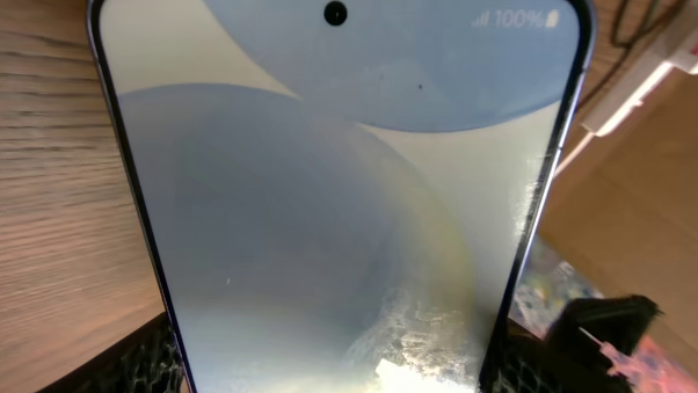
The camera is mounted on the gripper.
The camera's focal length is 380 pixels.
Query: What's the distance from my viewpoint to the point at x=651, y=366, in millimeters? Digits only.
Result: 822
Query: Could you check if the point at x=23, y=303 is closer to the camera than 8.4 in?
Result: Yes
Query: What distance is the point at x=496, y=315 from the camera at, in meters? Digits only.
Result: 0.08
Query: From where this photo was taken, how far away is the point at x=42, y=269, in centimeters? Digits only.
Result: 15
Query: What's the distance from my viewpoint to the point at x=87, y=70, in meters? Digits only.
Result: 0.11
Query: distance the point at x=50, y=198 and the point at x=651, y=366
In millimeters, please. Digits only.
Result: 1096
